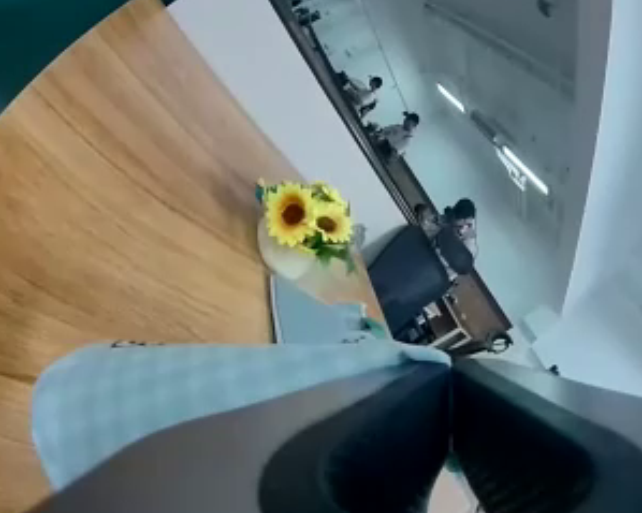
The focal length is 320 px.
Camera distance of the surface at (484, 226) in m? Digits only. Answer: 4.67
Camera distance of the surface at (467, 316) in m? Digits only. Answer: 4.74
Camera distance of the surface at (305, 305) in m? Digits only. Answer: 0.63
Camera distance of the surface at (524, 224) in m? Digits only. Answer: 4.39
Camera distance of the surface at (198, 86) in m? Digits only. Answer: 0.65
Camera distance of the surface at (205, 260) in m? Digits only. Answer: 0.47
